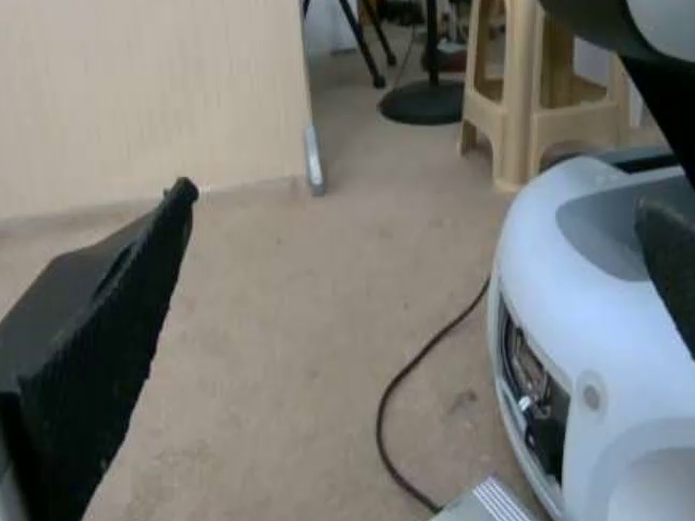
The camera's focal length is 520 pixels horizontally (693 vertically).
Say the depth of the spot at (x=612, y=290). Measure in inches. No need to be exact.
18 inches.
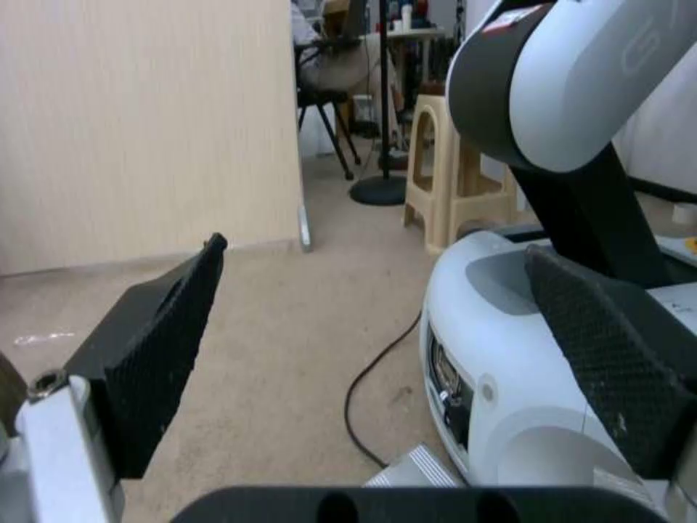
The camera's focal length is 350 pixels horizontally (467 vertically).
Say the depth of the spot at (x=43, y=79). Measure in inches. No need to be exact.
45 inches.
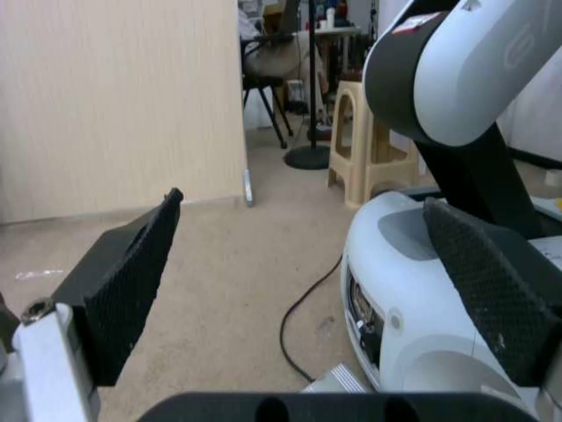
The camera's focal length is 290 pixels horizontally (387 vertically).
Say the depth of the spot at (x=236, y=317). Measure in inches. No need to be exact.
30 inches.
